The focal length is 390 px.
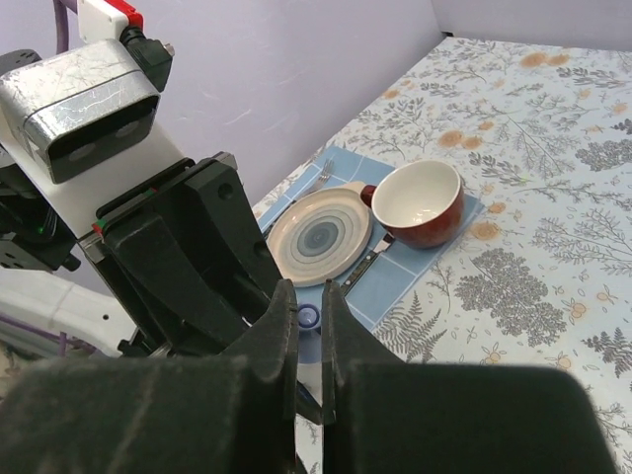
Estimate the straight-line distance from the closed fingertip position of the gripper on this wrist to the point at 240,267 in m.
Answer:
0.05

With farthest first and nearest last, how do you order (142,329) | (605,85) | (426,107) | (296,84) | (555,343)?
(296,84) → (426,107) → (605,85) → (555,343) → (142,329)

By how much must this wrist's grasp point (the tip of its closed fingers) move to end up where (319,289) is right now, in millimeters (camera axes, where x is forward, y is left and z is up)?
(410, -6, -51)

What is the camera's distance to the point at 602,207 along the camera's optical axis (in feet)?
1.43

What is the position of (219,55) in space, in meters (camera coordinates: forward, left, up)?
(0.668, 0.167, 0.321)

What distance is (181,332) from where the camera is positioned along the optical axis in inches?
7.49

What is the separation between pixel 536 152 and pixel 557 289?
21.6 cm

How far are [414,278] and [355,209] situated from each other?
15.9cm

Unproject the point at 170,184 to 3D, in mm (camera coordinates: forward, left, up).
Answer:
(167, 63, 25)

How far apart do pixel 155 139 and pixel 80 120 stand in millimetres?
54

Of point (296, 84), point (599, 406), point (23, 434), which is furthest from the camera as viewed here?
point (296, 84)

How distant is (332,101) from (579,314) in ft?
1.99

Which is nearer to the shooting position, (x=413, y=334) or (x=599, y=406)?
(x=599, y=406)

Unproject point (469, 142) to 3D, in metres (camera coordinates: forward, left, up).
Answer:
(0.601, -0.238, 0.153)

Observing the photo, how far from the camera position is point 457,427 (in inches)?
1.22

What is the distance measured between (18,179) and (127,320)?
1.008 ft

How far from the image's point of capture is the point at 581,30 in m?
0.60

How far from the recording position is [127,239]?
0.482ft

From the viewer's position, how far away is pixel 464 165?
576mm

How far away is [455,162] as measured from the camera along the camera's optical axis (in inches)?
23.22

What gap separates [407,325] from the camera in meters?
0.47

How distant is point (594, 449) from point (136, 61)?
15.9 centimetres

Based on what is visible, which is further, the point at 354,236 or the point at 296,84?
the point at 296,84

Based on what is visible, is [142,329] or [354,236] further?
[354,236]

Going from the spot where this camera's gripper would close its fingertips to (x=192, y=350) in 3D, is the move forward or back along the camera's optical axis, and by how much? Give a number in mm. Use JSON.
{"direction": "forward", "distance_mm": 47}

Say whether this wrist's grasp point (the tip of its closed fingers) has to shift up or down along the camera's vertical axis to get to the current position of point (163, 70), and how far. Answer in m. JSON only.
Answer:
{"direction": "up", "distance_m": 0.083}

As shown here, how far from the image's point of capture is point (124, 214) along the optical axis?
154 mm
